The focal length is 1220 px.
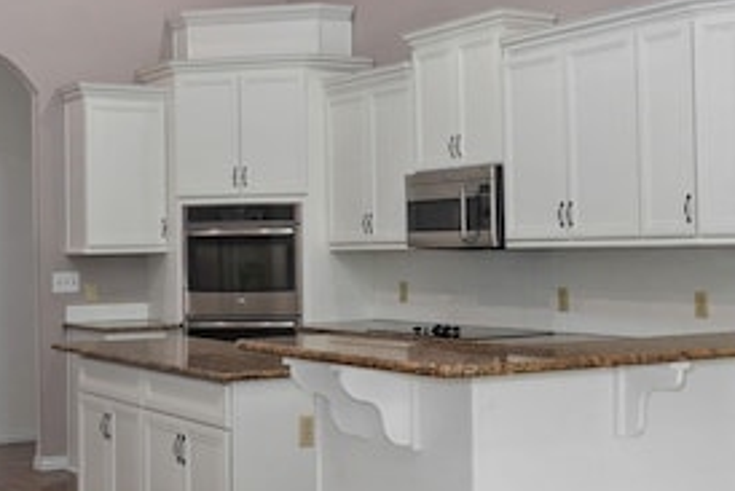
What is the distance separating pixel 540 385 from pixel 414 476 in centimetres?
39

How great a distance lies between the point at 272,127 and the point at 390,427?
4494mm

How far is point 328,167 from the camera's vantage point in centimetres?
725

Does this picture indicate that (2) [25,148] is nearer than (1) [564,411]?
No

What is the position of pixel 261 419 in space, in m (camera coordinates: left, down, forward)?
(0.39, 0.64, 4.49)

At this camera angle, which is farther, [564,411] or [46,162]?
[46,162]

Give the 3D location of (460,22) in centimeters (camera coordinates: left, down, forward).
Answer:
(-45, -108, 593)

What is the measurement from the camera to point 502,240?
5.81 m

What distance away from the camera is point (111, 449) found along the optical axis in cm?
537

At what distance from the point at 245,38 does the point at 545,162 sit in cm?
274

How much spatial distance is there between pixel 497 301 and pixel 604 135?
1.55 m

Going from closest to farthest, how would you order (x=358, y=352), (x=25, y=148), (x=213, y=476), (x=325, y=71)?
(x=358, y=352) < (x=213, y=476) < (x=325, y=71) < (x=25, y=148)

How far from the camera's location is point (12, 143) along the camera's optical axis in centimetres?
876

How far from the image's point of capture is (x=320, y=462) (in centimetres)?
335

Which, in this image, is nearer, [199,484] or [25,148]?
[199,484]

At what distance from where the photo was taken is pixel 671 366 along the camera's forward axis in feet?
9.95

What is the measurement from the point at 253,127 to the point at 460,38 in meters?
1.73

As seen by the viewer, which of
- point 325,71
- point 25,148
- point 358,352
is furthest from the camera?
point 25,148

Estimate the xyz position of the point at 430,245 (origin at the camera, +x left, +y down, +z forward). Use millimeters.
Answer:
(-321, 0, 6239)

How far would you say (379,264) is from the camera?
739 centimetres

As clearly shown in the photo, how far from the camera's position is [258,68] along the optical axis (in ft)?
23.8

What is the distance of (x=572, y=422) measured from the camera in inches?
117

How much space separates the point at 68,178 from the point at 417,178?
247cm
